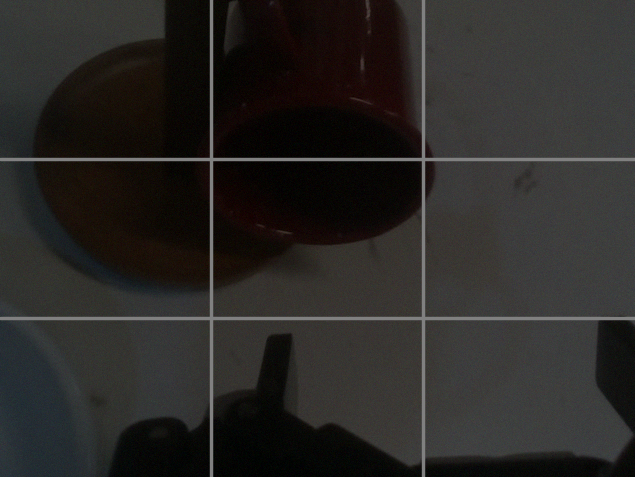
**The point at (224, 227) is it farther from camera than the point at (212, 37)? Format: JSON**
{"answer": true}

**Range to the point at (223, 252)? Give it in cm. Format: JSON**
{"answer_cm": 34.4}

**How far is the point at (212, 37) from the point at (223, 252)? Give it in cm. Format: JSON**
{"answer_cm": 11.4}

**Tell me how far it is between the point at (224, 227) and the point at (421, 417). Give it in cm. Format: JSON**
{"answer_cm": 13.7}

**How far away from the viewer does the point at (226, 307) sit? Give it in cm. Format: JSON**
{"answer_cm": 34.6}

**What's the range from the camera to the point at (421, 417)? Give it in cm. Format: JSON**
{"answer_cm": 34.1}

